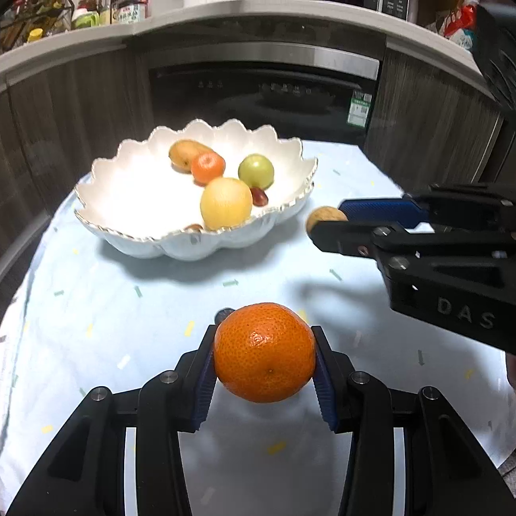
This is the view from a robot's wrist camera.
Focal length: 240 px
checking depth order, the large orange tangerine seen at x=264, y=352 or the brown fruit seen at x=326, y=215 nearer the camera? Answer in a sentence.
In this photo, of the large orange tangerine seen at x=264, y=352 and the brown fruit seen at x=326, y=215, the one closer to the camera is the large orange tangerine.

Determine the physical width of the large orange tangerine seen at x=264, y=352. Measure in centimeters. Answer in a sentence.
From the image, the width of the large orange tangerine seen at x=264, y=352 is estimated at 4.0 centimeters.

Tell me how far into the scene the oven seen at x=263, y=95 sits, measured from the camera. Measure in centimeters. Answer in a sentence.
The oven seen at x=263, y=95 sits 46.5 centimeters from the camera.

